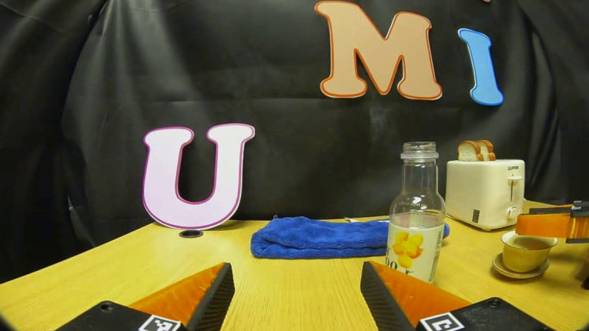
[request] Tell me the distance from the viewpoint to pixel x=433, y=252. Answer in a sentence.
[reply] Seen from the camera, pixel x=433, y=252 lies at a depth of 209 mm.
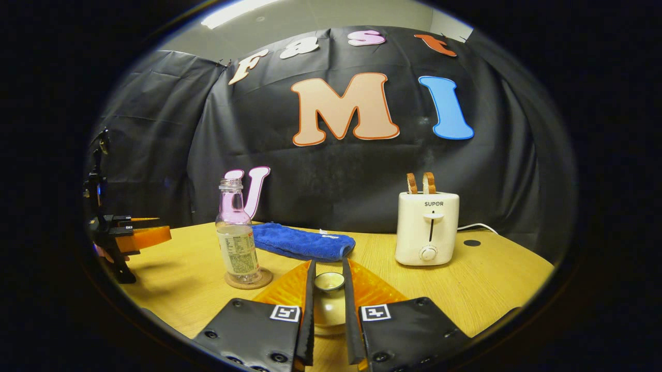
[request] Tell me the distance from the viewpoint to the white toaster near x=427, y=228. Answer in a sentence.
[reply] Seen from the camera, the white toaster near x=427, y=228 lies at a depth of 296 mm.
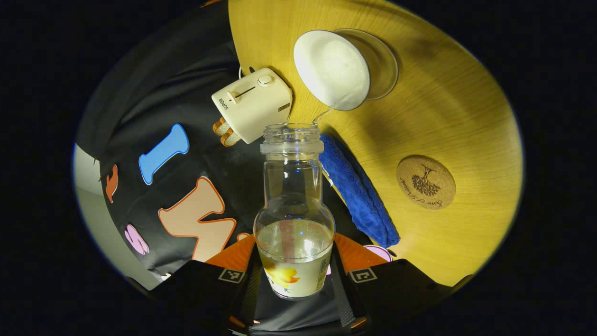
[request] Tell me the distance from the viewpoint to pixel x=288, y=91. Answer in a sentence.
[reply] Seen from the camera, pixel x=288, y=91 lies at a depth of 338 mm.
